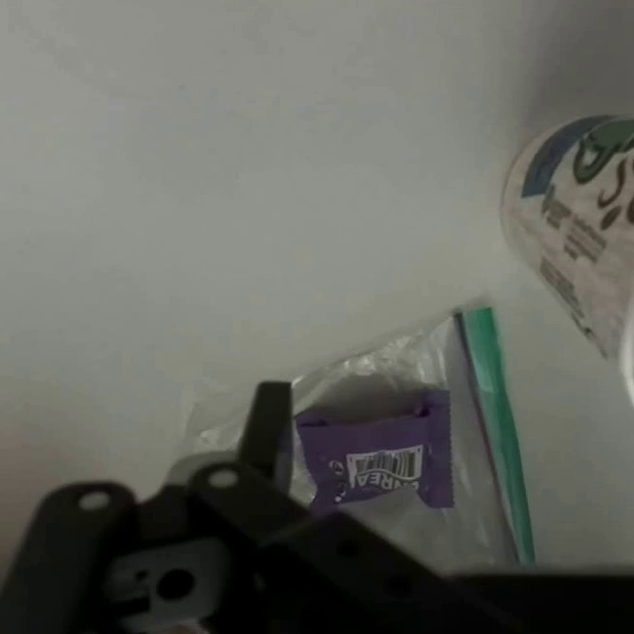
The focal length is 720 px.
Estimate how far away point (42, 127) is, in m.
0.222
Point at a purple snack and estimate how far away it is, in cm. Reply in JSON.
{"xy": [370, 457], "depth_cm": 27.3}
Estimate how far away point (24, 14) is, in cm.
20.8
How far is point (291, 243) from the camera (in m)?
0.253
